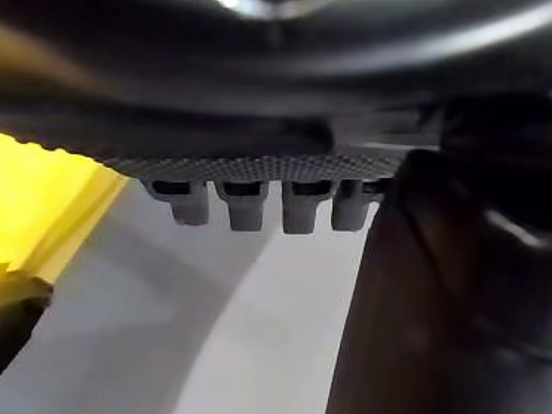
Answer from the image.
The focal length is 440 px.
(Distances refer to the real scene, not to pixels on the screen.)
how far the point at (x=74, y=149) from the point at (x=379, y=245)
4.8 centimetres
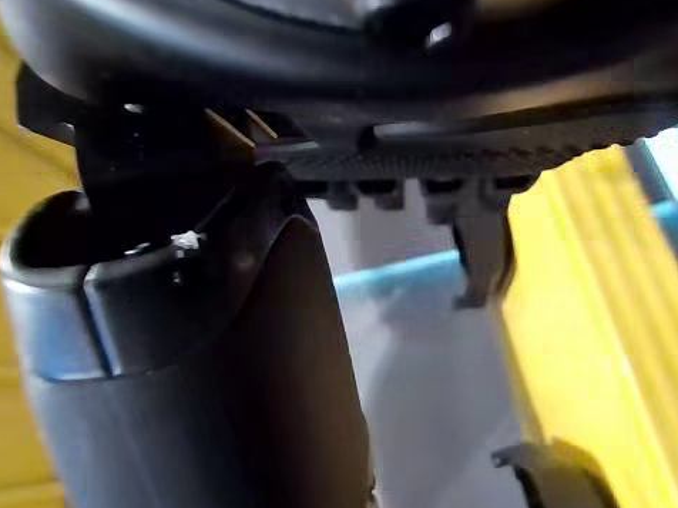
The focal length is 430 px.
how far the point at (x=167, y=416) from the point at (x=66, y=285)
2.0 centimetres
